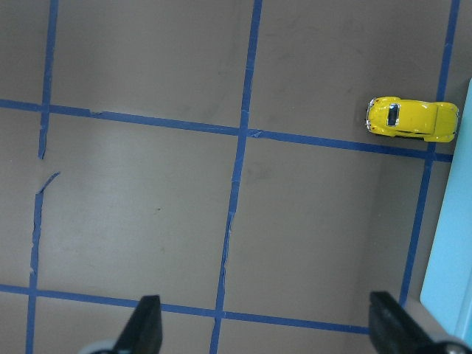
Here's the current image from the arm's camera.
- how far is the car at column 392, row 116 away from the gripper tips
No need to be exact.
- 13 inches from the fingertips.
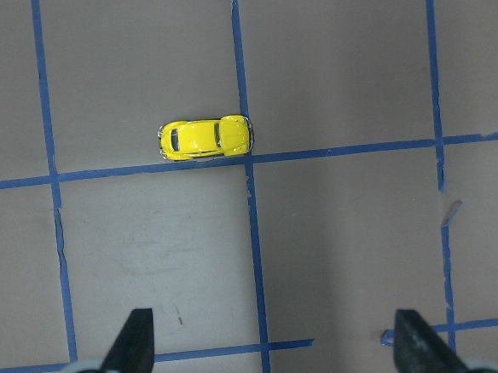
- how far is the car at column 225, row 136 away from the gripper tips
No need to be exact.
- 13 inches from the fingertips.
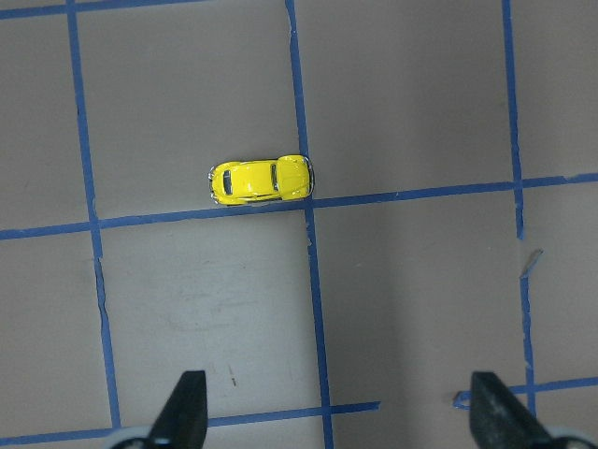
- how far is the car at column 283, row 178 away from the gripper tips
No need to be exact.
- 13 inches from the fingertips.
